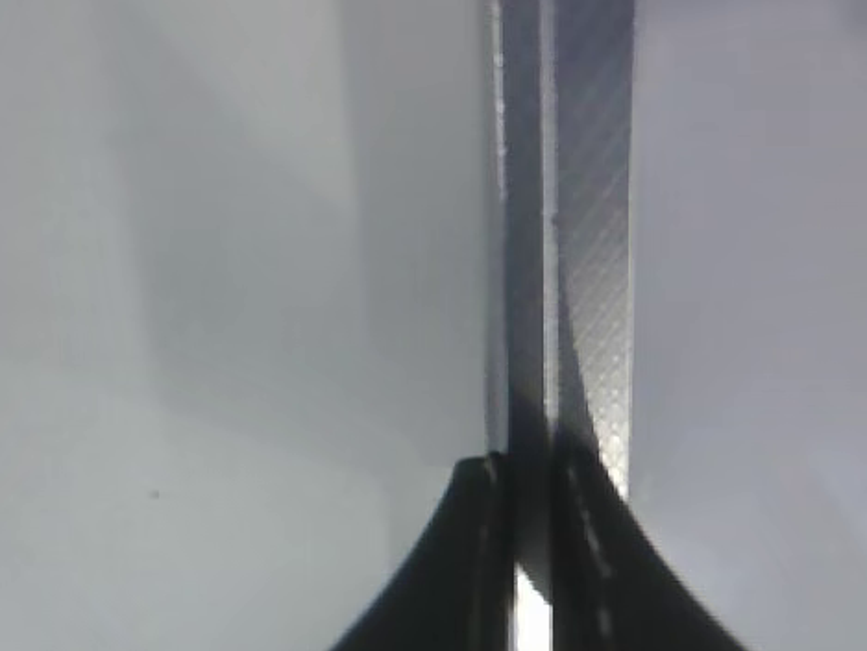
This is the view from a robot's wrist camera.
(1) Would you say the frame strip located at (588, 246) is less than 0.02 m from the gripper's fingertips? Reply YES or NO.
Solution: NO
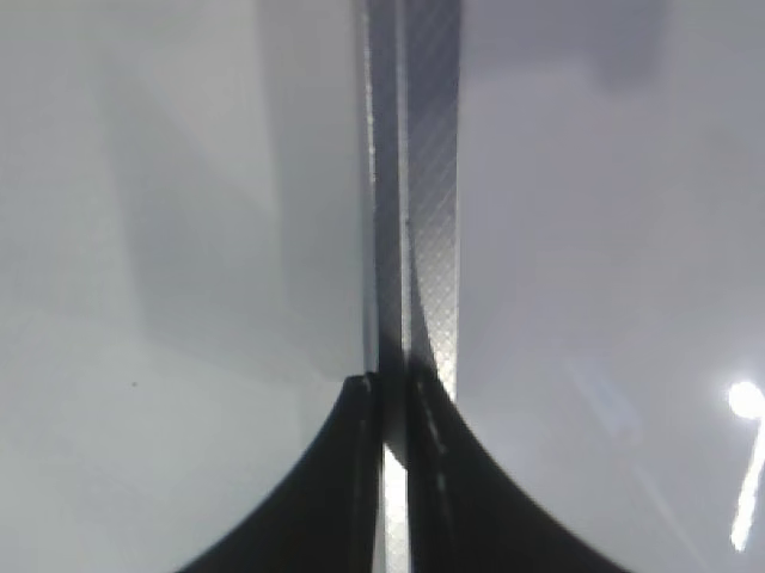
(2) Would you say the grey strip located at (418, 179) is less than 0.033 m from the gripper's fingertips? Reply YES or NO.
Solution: NO
